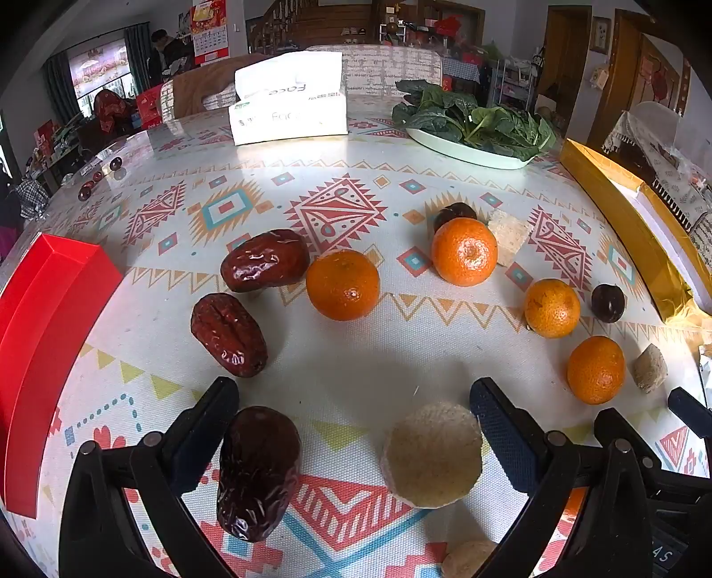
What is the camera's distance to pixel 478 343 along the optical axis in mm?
127

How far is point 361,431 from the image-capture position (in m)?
0.10

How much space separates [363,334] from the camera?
0.13 metres

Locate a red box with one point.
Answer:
[40, 338]

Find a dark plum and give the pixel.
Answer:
(608, 303)

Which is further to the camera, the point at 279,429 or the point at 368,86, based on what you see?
the point at 368,86

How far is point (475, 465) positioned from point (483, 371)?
5.9cm

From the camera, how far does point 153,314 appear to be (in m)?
0.14

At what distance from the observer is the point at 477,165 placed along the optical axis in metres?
0.25

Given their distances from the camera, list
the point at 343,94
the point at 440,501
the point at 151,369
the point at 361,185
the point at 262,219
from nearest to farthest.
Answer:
the point at 440,501 < the point at 151,369 < the point at 262,219 < the point at 361,185 < the point at 343,94

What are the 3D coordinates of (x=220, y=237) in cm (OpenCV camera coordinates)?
(-9.6, -4.5, 17.5)

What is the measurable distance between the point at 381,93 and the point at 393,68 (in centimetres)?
8.9

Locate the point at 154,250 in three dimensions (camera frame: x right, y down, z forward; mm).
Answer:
(-158, -39, 171)

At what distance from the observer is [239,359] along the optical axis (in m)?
0.10

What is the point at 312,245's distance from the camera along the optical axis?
6.61 inches

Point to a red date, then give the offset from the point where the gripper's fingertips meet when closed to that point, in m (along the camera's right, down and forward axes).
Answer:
(256, 471), offset (-0.032, 0.021, -0.059)

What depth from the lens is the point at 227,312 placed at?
0.356 ft

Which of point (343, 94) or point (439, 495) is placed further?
point (343, 94)

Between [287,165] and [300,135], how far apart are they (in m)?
0.07

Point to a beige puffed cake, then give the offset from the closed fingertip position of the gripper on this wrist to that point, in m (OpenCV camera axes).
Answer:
[434,454], offset (0.024, 0.012, -0.060)

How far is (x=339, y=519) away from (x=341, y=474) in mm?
20
